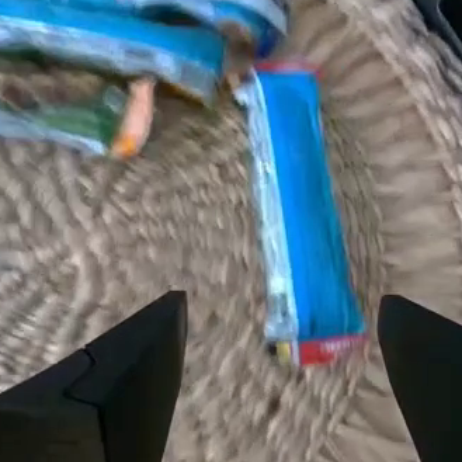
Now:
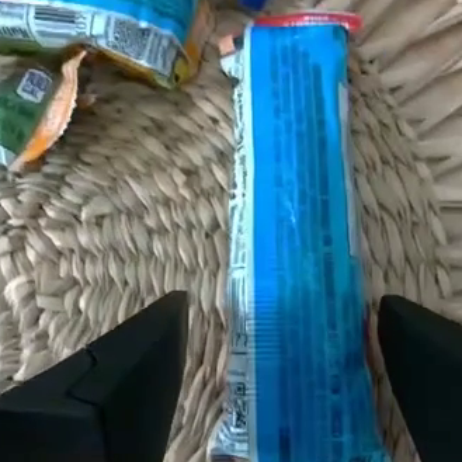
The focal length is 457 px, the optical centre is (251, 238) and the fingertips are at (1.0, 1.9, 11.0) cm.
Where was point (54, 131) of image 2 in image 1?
[135, 133]
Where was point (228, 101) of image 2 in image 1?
[243, 119]
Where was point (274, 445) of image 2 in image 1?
[307, 324]
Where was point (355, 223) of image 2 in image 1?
[336, 204]
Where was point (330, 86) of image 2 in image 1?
[313, 113]
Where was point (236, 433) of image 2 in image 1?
[280, 323]
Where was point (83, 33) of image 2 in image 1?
[154, 64]
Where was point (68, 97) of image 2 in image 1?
[141, 109]
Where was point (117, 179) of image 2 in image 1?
[168, 167]
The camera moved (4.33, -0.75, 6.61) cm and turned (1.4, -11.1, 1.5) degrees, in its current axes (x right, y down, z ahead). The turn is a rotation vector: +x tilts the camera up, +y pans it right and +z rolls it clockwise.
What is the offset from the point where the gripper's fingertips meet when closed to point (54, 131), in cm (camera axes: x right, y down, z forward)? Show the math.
Same point in image 1: (135, 133)
Lens distortion: small
Without the rotation = (135, 133) rotated by (-1.4, 11.1, -1.5) degrees = (224, 149)
Shift in x = 224 - 54 = 170 px
Pixels from centre = 224 - 251 = -27 px
Depth = (focal length * move right - pixels from centre * move ahead) / shift = (457 * 4.33 - (-27) * 6.61) / 170 = (1978.81 - (-178.47)) / 170 = 2157.28 / 170 = 12.7 cm
Right of the camera = (x - centre x) * depth / focal length = (54 - 251) * 12.7 / 457 = -5.5 cm
Down from the camera = (y - centre y) * depth / focal length = (131 - 238) * 12.7 / 457 = -3.0 cm
From the fingertips = (right, down, depth) - fingertips = (-5.5, -3.0, 12.7) - (1.0, 1.9, 11.0) = (-6.5, -4.9, 1.7) cm
Between the fingers? no
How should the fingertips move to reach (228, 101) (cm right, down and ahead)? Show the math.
Same point in image 1: (243, 119)
Lens distortion: small
Without the rotation = (243, 119) rotated by (-1.4, 11.1, -1.5) degrees = (329, 128)
Shift in x = 329 - 228 = 101 px
Pixels from centre = 329 - 251 = 78 px
Depth = (focal length * move right - pixels from centre * move ahead) / shift = (457 * 4.33 - 78 * 6.61) / 101 = (1978.81 - 515.58) / 101 = 1463.23 / 101 = 14.5 cm
Right of the camera = (x - centre x) * depth / focal length = (228 - 251) * 14.5 / 457 = -0.7 cm
Down from the camera = (y - centre y) * depth / focal length = (101 - 238) * 14.5 / 457 = -4.3 cm
From the fingertips = (right, down, depth) - fingertips = (-0.7, -4.3, 14.5) - (1.0, 1.9, 11.0) = (-1.7, -6.2, 3.5) cm
Between the fingers? no
